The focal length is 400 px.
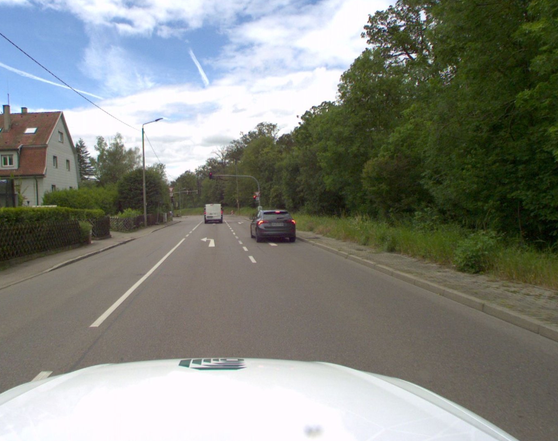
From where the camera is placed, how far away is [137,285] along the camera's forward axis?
785cm

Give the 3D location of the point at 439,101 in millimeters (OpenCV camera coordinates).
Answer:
(4796, -3659, 13411)

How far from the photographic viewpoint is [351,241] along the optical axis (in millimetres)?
16705

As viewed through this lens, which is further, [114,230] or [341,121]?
[341,121]

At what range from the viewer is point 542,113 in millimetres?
11209

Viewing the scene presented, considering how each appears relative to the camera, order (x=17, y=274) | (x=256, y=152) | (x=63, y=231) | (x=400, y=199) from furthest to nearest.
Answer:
1. (x=256, y=152)
2. (x=400, y=199)
3. (x=63, y=231)
4. (x=17, y=274)

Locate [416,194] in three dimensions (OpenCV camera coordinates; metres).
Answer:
(7.33, -1.47, 23.99)

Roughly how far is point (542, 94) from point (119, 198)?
116 ft

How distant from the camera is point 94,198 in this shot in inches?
1254

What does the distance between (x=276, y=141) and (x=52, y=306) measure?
2757 inches

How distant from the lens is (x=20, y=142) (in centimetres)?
3463

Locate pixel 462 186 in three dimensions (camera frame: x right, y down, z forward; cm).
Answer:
(664, -129, 1644)

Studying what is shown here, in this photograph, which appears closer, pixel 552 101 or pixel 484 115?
pixel 552 101

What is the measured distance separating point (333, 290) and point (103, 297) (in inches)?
164

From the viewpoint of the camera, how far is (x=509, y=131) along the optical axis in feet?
55.1

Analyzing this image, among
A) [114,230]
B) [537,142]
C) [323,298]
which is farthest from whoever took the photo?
[114,230]

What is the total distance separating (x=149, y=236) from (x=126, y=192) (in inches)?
561

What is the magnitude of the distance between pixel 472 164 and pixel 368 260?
6.43 metres

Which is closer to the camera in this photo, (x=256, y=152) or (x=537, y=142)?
(x=537, y=142)

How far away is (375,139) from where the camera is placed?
28.5 metres

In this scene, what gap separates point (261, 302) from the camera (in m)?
6.59

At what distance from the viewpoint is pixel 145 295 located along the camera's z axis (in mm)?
6858

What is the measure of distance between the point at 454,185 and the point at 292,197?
33.2 m
